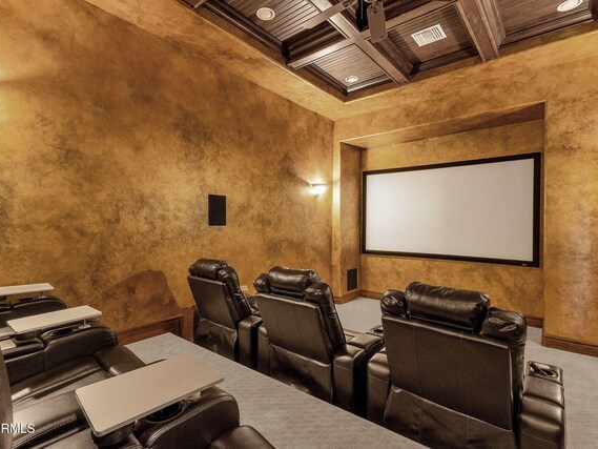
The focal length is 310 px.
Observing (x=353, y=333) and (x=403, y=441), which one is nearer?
(x=403, y=441)

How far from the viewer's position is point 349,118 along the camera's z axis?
5.80 m

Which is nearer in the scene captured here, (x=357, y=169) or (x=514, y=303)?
(x=514, y=303)

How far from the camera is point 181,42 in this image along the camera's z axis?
11.4ft

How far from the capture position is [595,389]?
2.77m

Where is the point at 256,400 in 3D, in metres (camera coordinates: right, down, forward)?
(-0.28, 1.16, 2.05)

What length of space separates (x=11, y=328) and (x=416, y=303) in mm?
2223

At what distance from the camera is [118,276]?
3082 millimetres

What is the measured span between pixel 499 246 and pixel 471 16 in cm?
333

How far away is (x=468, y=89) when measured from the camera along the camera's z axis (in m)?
4.47

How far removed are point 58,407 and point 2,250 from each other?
2.05 m

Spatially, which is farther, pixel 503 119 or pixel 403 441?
pixel 503 119

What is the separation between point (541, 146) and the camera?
4.54 m

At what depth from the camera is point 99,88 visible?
298cm

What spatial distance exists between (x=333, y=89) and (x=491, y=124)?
2488mm

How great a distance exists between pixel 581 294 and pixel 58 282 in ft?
18.0

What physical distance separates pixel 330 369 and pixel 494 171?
4.39 meters

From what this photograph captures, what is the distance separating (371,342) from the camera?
2.23m

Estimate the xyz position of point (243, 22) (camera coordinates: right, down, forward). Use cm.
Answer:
(-60, -215, 332)

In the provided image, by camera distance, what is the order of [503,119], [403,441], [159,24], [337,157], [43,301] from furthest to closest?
[337,157], [503,119], [159,24], [43,301], [403,441]

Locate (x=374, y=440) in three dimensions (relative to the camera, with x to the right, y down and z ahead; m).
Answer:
(0.38, 1.10, 1.59)

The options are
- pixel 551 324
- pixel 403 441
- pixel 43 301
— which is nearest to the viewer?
pixel 403 441

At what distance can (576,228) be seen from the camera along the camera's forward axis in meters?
3.67
